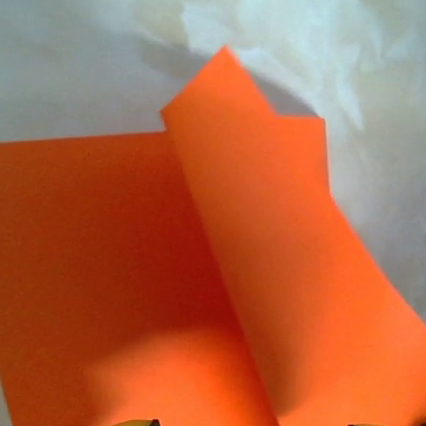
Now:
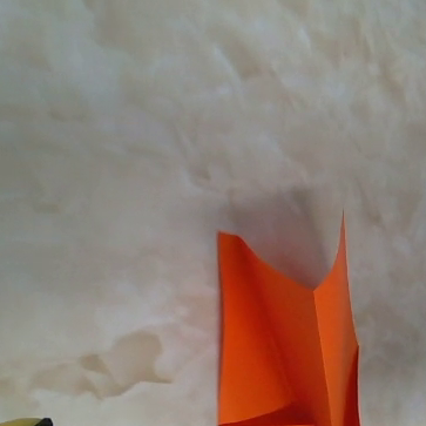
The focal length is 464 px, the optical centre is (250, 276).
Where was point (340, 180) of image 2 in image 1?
out of view
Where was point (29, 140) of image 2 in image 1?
out of view
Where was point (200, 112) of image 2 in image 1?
out of view
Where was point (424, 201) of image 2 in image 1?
out of view
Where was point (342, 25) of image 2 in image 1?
out of view
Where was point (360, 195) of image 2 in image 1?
out of view
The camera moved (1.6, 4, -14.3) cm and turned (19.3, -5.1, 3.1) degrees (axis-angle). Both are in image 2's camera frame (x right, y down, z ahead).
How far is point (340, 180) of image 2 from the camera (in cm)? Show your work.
Same point in image 1: out of view, so can't triangulate
Estimated depth ≈ 32.8 cm
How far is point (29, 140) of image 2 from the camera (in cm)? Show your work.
Same point in image 1: out of view, so can't triangulate
Estimated depth ≈ 20.0 cm
